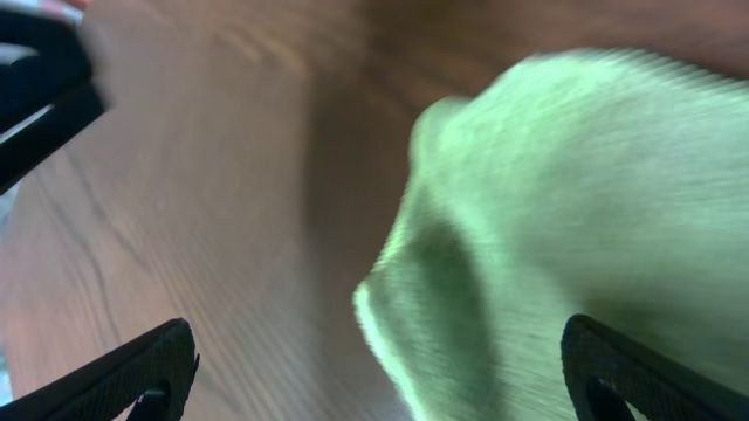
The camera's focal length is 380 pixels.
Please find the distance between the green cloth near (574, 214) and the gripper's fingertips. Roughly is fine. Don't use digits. Eighty-five millimetres.
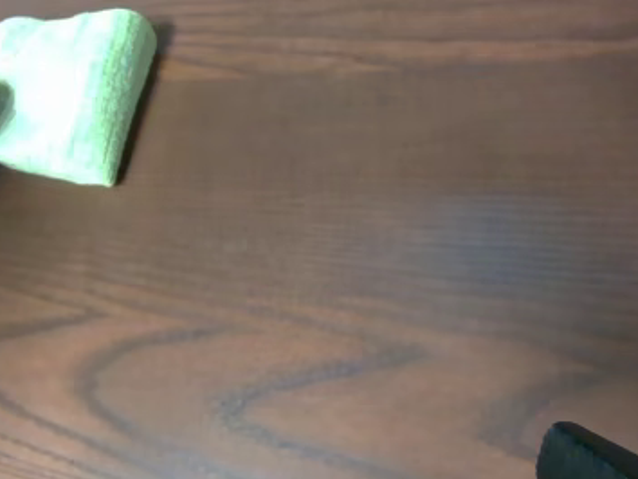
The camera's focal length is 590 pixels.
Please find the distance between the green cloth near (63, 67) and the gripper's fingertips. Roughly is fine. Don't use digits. Three hundred seventy-seven millimetres.
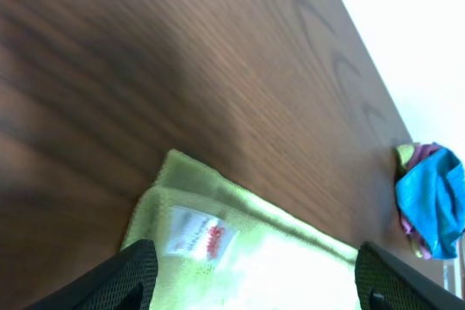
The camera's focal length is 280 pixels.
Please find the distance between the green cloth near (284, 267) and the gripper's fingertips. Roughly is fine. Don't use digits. One hundred thirty-nine millimetres.
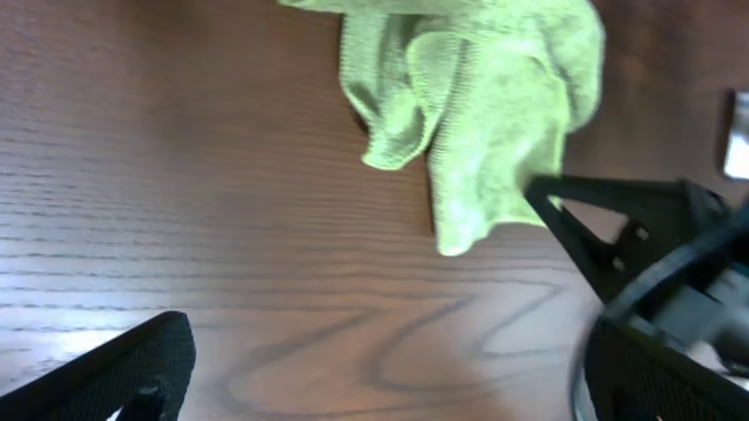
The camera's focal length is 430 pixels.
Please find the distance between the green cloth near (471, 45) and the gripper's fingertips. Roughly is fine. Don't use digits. One hundred fifty-six millimetres.
